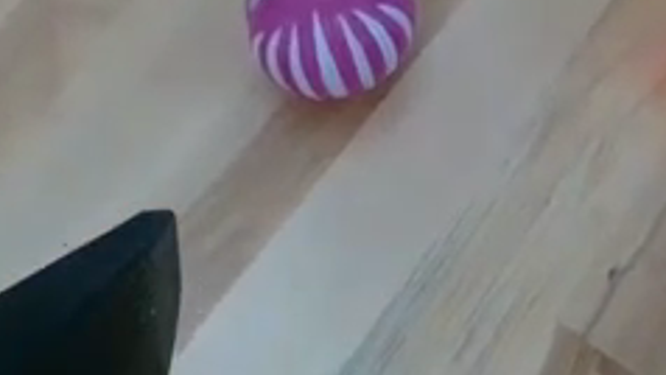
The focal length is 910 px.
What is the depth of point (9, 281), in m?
0.297
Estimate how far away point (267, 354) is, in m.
0.286
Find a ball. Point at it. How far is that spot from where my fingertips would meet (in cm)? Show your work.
Where the fingertips would meet: at (428, 247), depth ≈ 11.0 cm
Ball: at (331, 9), depth ≈ 28.1 cm
Forward = object depth - fingertip depth = 28.1 - 11.0 = 17.1 cm
Right of the fingertips ≈ -1.4 cm
Down from the fingertips ≈ -4.3 cm
Total distance = √(forward² + right² + down²) = √(17.1² + (-1.4)² + (-4.3)²) = 17.7 cm
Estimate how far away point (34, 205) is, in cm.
30.7
